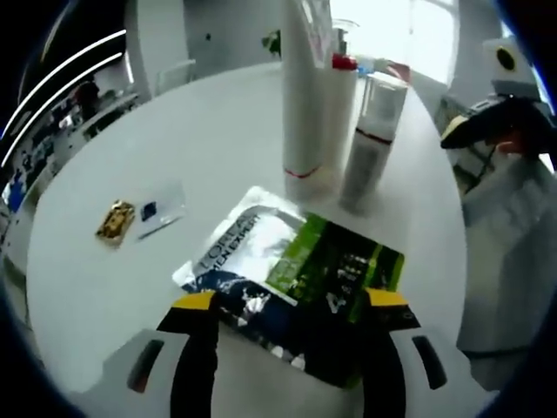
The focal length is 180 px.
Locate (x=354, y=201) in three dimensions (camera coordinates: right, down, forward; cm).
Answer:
(6.4, -0.6, 15.6)

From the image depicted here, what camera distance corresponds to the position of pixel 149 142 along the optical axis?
29.3cm

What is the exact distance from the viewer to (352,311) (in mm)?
110

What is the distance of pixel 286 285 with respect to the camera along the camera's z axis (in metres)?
0.124

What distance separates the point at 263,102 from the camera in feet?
1.271

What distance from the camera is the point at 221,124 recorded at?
0.307 metres

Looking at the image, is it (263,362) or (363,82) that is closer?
(263,362)

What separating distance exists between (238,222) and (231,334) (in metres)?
0.095

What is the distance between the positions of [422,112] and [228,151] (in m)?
0.686

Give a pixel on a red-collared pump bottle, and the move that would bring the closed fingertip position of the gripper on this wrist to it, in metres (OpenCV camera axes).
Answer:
(341, 113), offset (0.053, -0.132, 0.015)

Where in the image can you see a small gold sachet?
[114,220]

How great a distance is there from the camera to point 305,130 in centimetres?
12.4

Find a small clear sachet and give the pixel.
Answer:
(163, 207)

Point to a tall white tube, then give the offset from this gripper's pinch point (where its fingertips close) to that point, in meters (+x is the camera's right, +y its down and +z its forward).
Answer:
(305, 96), offset (0.017, -0.123, -0.021)

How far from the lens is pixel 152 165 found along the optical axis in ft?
0.774

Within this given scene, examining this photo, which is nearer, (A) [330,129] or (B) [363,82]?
(A) [330,129]

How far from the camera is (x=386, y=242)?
0.488ft

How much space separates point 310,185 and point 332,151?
3.8 centimetres

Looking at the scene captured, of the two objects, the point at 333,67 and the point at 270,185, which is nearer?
the point at 333,67

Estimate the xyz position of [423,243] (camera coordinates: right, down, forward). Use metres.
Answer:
(0.142, 0.036, 0.145)

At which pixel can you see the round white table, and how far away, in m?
(200, 138), 0.275 m

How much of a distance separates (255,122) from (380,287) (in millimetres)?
311

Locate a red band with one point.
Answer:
(370, 137)
